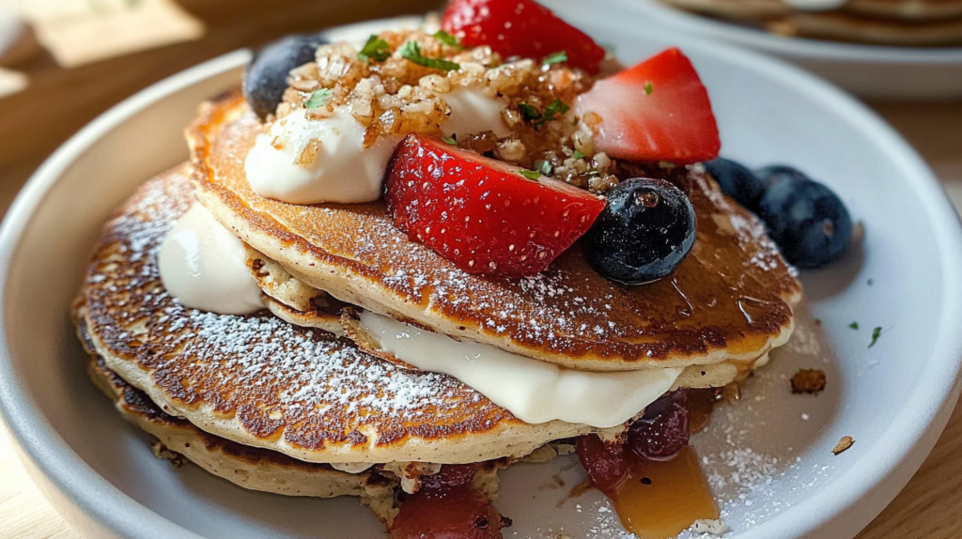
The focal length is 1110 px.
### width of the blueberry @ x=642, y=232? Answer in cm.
2 centimeters

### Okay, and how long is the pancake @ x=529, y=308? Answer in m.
0.09 meters

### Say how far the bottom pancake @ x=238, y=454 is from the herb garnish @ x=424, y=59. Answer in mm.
71 millimeters

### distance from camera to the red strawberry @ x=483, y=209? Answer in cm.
16 centimeters

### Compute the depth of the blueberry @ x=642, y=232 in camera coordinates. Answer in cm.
17 centimeters

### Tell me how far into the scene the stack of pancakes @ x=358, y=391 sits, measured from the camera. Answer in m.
0.17 meters

